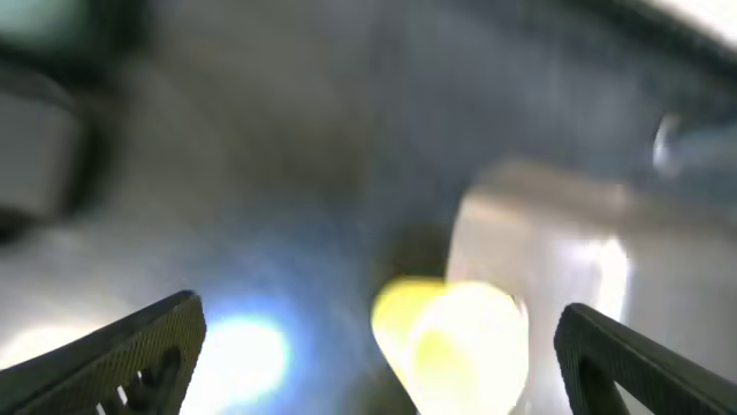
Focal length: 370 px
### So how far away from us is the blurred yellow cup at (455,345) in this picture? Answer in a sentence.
The blurred yellow cup at (455,345) sits 22.3 cm from the camera.

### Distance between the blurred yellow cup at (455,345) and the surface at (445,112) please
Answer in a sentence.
distance from the blurred yellow cup at (455,345) to the surface at (445,112) is roughly 17.4 cm

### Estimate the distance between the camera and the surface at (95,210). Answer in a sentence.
Judging by eye, the surface at (95,210) is 21.2 cm from the camera.

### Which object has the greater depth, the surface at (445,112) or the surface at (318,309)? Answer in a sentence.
For the surface at (445,112) versus the surface at (318,309), the deeper object is the surface at (445,112).

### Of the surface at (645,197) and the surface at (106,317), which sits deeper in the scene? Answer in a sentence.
Seen from the camera, of the surface at (645,197) and the surface at (106,317) the further one is the surface at (645,197).

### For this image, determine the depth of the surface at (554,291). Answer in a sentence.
The surface at (554,291) has a depth from the camera of 32.8 cm.

